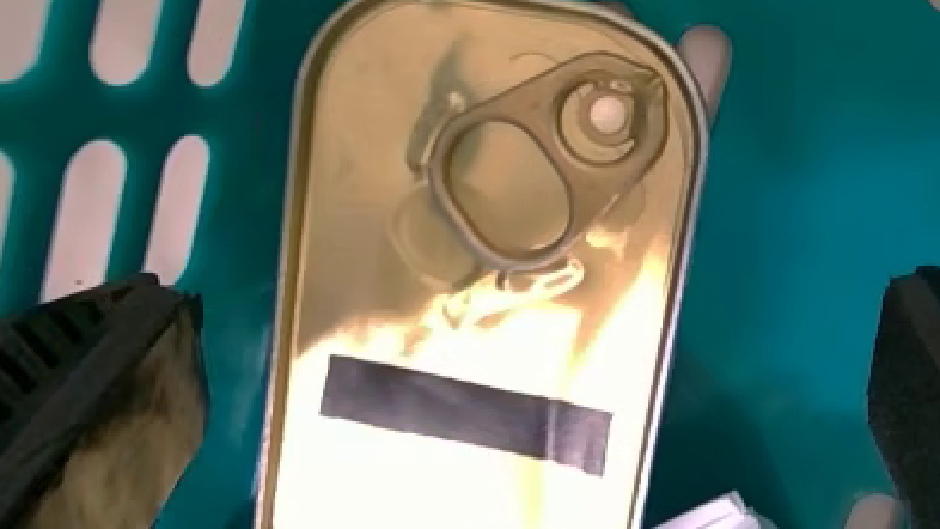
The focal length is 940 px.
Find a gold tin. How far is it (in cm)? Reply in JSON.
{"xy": [481, 377], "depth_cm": 13.4}
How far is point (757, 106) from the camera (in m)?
0.168
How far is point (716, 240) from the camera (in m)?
0.173
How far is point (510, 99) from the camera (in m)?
0.127
